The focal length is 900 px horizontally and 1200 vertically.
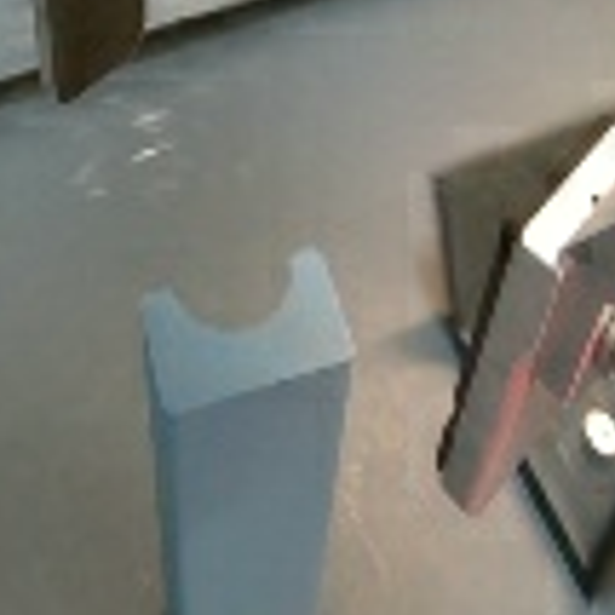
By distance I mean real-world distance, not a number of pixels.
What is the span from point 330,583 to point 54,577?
0.267ft

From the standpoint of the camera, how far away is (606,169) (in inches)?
4.28

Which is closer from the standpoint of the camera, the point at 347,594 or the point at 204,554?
the point at 204,554

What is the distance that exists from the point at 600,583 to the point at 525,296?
0.561 feet

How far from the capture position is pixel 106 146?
348 mm

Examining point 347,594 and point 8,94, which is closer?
point 347,594

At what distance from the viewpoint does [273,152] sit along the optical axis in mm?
353

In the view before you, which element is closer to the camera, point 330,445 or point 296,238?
point 330,445

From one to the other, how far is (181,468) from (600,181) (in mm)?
97

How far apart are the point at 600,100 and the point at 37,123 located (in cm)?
22.5

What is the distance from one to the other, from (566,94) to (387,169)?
8.2 cm

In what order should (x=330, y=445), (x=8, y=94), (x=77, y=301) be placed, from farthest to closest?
(x=8, y=94) → (x=77, y=301) → (x=330, y=445)

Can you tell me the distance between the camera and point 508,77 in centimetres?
38.5

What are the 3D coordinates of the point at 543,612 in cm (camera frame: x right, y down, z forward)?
(6.8, 6.7, 26.4)

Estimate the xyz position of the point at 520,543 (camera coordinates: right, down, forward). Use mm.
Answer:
(63, 54, 275)

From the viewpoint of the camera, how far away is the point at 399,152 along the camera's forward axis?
0.358 metres

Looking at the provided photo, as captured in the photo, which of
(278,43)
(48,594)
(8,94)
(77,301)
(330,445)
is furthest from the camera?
(278,43)

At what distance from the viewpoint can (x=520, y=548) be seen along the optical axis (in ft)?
0.899

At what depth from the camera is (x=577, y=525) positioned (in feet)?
0.892

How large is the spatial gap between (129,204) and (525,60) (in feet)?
0.564

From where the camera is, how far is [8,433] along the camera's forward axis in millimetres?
279

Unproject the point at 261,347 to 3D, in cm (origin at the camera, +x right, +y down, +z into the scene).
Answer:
(-0.9, 0.6, 17.6)

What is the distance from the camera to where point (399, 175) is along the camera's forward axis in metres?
0.351
